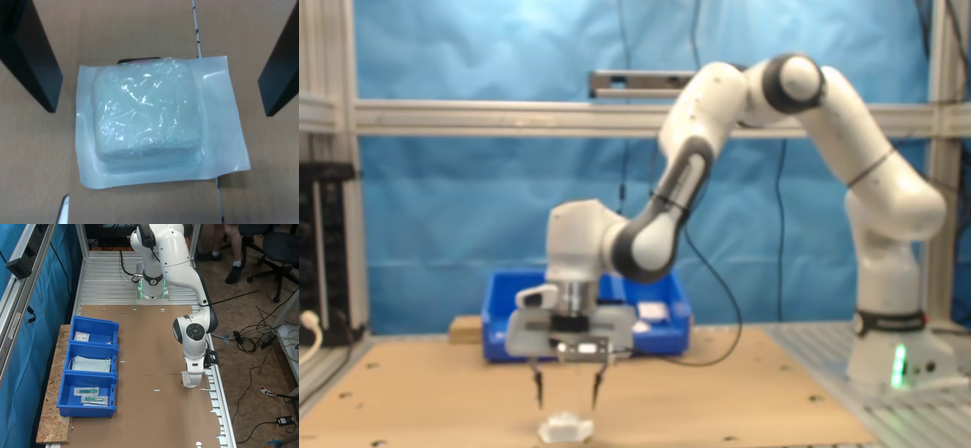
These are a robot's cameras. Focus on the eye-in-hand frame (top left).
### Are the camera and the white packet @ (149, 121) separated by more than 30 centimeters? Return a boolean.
false

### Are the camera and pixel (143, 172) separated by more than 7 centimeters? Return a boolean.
true

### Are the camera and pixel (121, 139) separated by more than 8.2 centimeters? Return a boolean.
true

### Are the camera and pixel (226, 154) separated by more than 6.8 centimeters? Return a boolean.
true

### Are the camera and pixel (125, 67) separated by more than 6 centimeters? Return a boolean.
true

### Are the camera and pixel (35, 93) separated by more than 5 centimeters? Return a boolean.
true

